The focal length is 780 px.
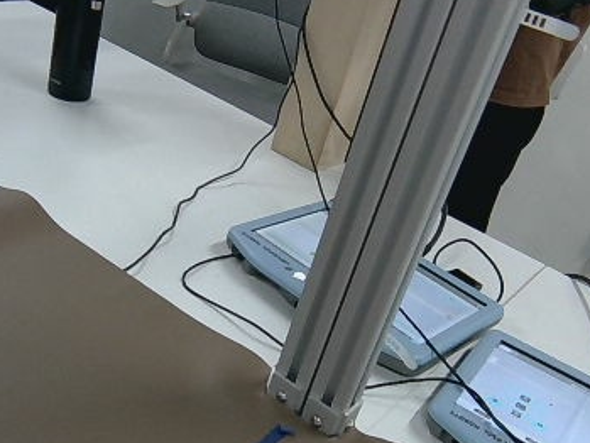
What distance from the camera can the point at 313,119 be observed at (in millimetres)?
1259

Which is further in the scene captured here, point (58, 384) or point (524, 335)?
point (524, 335)

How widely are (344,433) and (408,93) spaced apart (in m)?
0.26

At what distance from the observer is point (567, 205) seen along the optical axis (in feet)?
7.84

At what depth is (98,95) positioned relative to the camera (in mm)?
1322

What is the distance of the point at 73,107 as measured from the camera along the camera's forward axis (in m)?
1.25

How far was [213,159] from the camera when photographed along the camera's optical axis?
122.0 cm

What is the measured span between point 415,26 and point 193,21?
219.5 centimetres

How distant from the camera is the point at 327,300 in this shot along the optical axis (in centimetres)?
54.2

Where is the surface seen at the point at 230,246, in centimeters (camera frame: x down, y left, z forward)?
(3.1, 8.0, 97.0)

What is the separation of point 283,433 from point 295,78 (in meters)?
0.79

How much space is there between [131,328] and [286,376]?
0.14m

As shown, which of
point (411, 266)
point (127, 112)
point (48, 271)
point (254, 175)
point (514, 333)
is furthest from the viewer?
point (127, 112)

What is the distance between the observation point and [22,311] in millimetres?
605

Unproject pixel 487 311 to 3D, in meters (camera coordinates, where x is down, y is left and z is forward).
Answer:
(0.111, -0.233, 0.963)

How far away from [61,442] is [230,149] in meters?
0.82

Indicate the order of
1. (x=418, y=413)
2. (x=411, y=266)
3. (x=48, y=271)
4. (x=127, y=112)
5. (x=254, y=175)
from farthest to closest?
(x=127, y=112) > (x=254, y=175) > (x=418, y=413) > (x=48, y=271) > (x=411, y=266)

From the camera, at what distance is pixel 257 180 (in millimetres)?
1200

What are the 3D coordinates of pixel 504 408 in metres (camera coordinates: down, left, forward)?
(0.191, -0.214, 0.805)

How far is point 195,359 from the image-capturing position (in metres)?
0.61

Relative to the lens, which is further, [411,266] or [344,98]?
[344,98]

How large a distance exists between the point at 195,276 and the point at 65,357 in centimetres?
35.1
